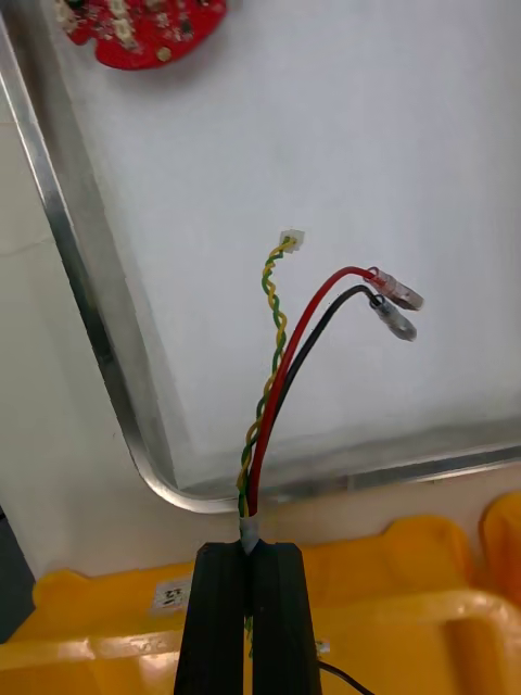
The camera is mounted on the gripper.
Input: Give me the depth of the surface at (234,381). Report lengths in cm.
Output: Close to 24.0 cm.
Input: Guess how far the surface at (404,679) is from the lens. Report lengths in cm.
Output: The camera is 28.1 cm from the surface at (404,679).
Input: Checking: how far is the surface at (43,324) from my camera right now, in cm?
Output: It's about 25.8 cm away.
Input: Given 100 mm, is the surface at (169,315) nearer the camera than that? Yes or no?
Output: No
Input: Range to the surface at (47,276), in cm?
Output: 25.0 cm from the camera.
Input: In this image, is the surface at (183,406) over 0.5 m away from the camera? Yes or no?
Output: No
